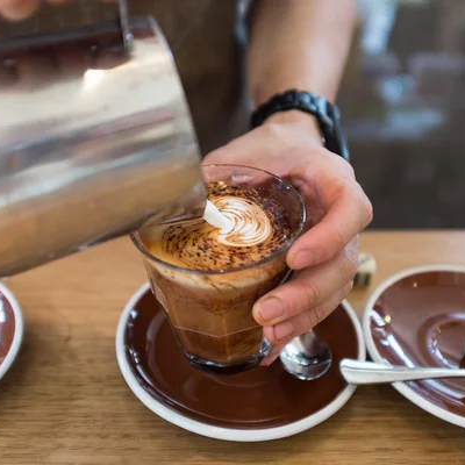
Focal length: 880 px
Q1. How far off is the glass coffee cup at (223, 291) from whoever took this picture?
1) 323 millimetres
2) 226 millimetres
3) 657 millimetres
4) 460 millimetres
A1. 4

Q2. Is the black wristwatch at (312, 108) in front of the brown ceramic saucer at (235, 392), as seen from the camera?
1) No
2) Yes
A2. 1

Q3. Range to pixel (28, 372)?
1) 517 millimetres
2) 877 millimetres
A3. 1

